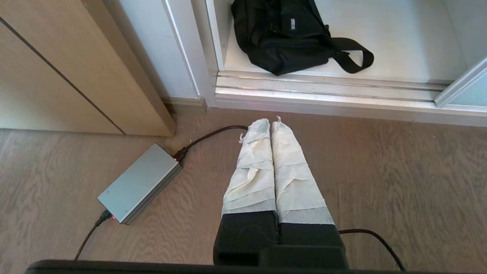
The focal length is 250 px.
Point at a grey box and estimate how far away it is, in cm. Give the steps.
Location: (136, 187)
Edge pixels: (111, 212), (170, 155)
Size in the image = √((170 - 111)² + (212 - 155)²) = 82 px
Real size ≈ 21.5 cm
Distance = focal length × real size / size in the image = 250 × 21.5 / 82 = 65.5 cm
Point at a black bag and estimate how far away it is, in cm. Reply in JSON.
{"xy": [286, 42], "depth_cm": 73.7}
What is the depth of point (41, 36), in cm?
41.4
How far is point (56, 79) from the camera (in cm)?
52.6
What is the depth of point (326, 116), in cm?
81.8
